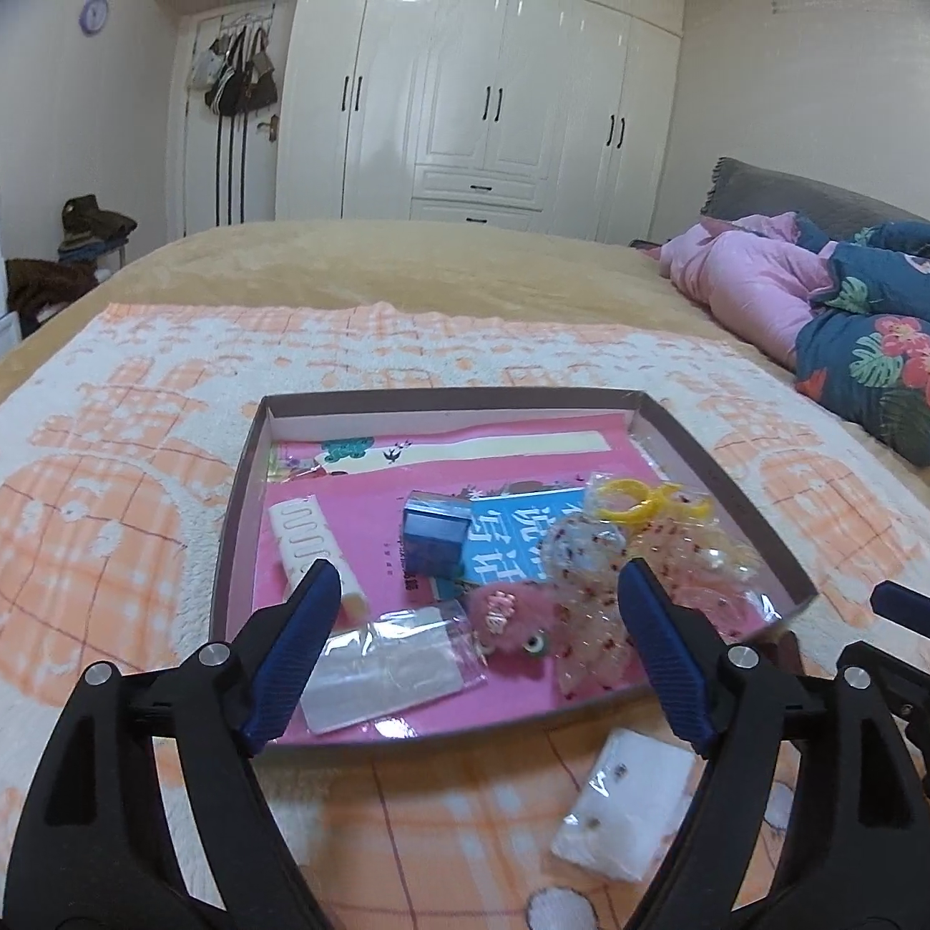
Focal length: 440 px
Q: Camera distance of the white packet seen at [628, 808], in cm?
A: Maybe 12.0 cm.
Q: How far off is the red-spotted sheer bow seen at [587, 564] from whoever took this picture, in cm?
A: The camera is 19.8 cm from the red-spotted sheer bow seen at [587, 564].
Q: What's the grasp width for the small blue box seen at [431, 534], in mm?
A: I'd put it at 29 mm.
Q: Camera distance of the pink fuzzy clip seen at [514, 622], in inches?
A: 6.9 in or so.
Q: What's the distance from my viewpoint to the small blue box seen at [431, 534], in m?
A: The depth is 0.193 m.
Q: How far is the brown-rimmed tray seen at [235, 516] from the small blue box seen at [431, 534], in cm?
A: Close to 9.9 cm.
